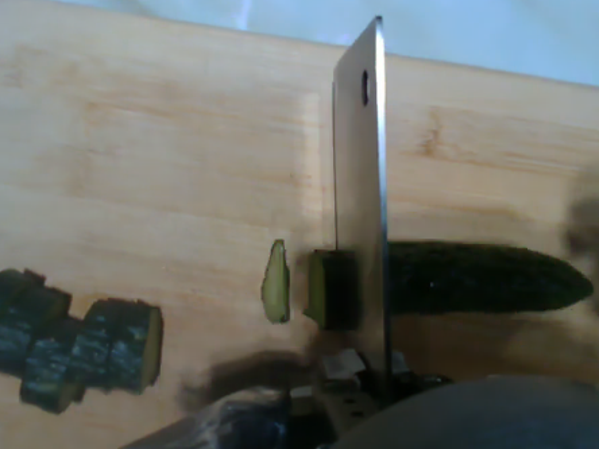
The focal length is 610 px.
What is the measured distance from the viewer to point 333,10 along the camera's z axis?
26.7cm

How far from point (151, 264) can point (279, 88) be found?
0.266 feet

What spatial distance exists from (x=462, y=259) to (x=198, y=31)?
126mm

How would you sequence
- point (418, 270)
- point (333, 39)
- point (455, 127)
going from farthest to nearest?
point (333, 39), point (455, 127), point (418, 270)

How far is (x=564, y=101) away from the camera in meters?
0.242

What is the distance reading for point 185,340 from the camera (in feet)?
0.741

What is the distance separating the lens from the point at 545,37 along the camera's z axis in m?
0.279

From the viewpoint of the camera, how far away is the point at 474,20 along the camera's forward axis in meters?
0.276

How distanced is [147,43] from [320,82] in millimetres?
65

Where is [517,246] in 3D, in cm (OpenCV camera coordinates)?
(8.3, 0.8, 24.0)

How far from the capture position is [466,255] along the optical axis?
221mm

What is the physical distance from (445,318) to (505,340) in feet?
0.088

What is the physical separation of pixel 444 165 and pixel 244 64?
3.33 inches

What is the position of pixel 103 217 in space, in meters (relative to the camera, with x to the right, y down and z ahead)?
(-0.073, -0.003, 0.222)

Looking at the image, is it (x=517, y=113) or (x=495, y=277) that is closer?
(x=495, y=277)

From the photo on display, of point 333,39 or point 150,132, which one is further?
point 333,39

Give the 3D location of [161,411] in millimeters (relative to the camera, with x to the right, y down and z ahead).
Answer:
(-52, 70, 226)

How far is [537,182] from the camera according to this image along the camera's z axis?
24.2cm

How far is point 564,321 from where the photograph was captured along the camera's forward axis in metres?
0.245

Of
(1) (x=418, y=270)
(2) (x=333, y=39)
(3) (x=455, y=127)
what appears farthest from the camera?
(2) (x=333, y=39)

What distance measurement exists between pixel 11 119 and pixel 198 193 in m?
0.074

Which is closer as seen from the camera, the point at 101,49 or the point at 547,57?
the point at 101,49

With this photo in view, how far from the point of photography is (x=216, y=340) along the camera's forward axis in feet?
0.746
